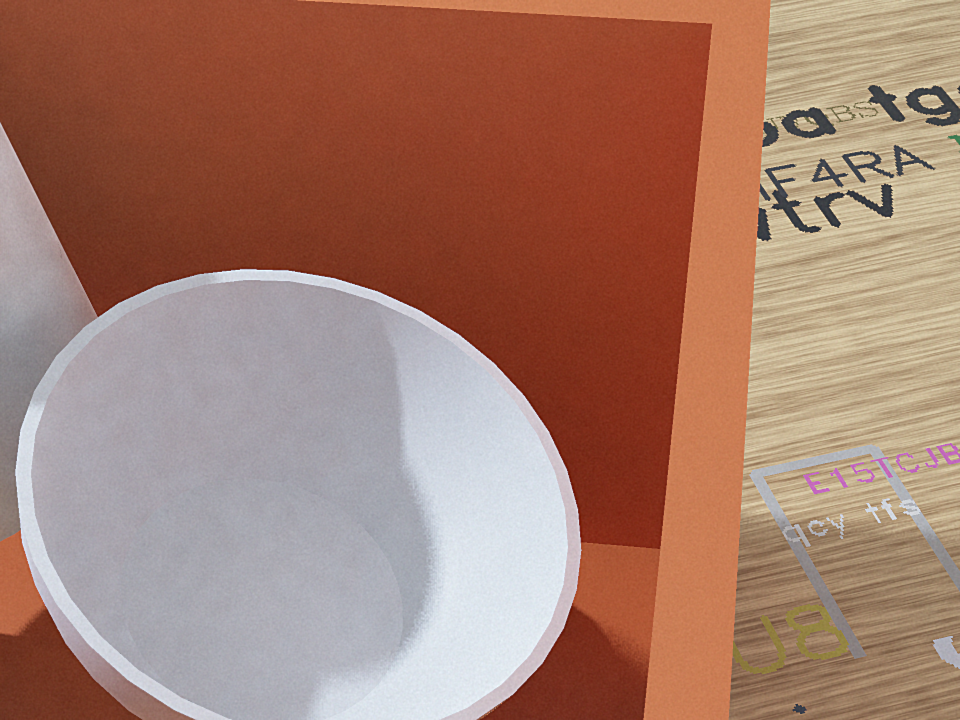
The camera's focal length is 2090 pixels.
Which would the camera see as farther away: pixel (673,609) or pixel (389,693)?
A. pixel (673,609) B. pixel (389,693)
B.
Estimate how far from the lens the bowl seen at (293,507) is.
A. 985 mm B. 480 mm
B.
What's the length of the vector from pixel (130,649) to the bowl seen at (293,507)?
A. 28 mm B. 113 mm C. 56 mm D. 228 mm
C.
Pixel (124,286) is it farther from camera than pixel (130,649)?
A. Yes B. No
A.
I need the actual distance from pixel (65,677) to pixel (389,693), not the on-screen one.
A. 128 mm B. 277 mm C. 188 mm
A.
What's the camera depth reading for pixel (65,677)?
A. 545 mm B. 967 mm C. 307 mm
A.
